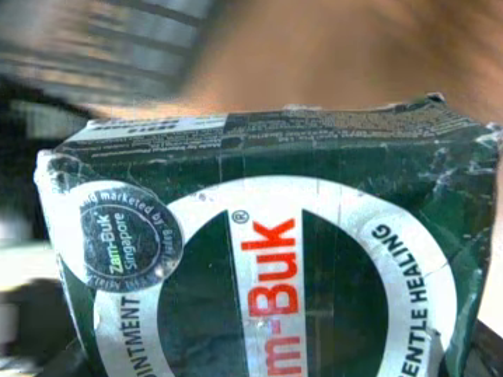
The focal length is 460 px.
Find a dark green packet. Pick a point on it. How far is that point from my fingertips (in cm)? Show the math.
Where the fingertips would meet: at (262, 341), depth ≈ 9.5 cm
Dark green packet: at (272, 234), depth ≈ 6.3 cm
Forward = object depth - fingertip depth = 6.3 - 9.5 = -3.2 cm
Right of the fingertips ≈ 0.1 cm
Down from the fingertips ≈ -2.7 cm
Straight-line distance = √(forward² + right² + down²) = √((-3.2)² + 0.1² + (-2.7)²) = 4.2 cm
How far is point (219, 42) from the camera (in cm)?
48.9
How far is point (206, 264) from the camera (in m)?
0.064
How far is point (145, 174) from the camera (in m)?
0.060
